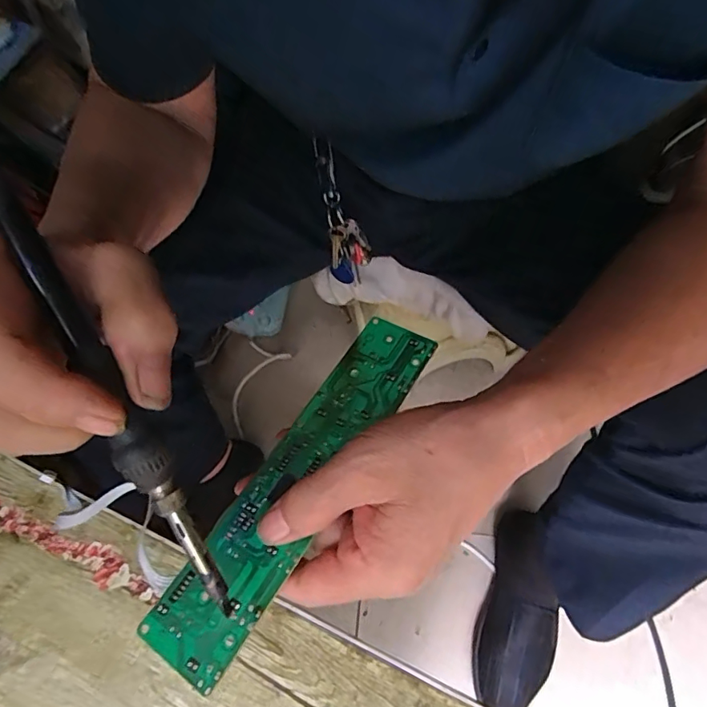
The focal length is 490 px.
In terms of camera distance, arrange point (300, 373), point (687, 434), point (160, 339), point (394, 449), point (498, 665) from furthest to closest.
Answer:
point (300, 373)
point (498, 665)
point (687, 434)
point (394, 449)
point (160, 339)

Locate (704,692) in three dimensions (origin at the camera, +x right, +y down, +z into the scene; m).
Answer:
(0.461, 0.446, 0.646)

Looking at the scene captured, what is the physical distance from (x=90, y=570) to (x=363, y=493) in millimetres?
211

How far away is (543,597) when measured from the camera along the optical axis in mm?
643

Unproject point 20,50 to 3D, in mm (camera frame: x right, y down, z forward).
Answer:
(-458, -416, 676)

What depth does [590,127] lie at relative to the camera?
0.286m

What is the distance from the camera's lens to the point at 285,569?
0.763ft

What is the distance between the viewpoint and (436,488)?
0.215 metres

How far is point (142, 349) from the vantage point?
0.623ft

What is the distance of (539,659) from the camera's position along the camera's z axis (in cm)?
63.1

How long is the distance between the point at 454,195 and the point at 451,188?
1.1 centimetres

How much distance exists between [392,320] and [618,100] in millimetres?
461

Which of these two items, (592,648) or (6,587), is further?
(592,648)

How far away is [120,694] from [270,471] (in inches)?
6.27

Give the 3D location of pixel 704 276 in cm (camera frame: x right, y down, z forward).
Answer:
(19.9, -4.4, 27.9)

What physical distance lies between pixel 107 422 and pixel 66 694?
215 millimetres

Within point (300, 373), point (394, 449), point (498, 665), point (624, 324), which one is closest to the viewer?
point (394, 449)

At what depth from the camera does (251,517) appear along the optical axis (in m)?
0.249

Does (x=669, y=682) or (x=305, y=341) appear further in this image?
(x=305, y=341)

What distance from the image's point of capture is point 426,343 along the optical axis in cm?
29.6

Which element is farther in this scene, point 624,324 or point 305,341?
point 305,341

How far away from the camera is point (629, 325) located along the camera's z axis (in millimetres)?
272

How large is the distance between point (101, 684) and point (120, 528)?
3.37 inches
